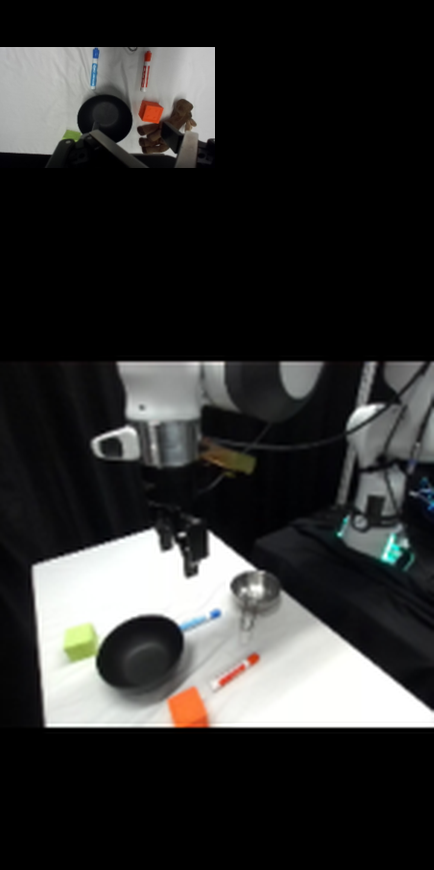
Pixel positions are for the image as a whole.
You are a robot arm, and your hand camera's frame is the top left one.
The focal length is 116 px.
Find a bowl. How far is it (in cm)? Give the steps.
Position in the image: (105, 116)
Endpoints: (79, 110), (131, 122)
Size in the image = sqrt((131 - 79)^2 + (122 - 110)^2) = 53 px
Actual size: about 17.5 cm
Distance from the camera = focal length * actual size / size in the image = 116 * 17.5 / 53 = 38.3 cm
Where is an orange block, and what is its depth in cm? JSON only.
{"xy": [151, 111], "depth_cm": 36.9}
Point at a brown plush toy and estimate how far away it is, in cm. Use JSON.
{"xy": [154, 135], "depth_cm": 42.0}
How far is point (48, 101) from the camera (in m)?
0.407
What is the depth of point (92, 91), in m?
0.395
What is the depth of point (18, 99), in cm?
40.6
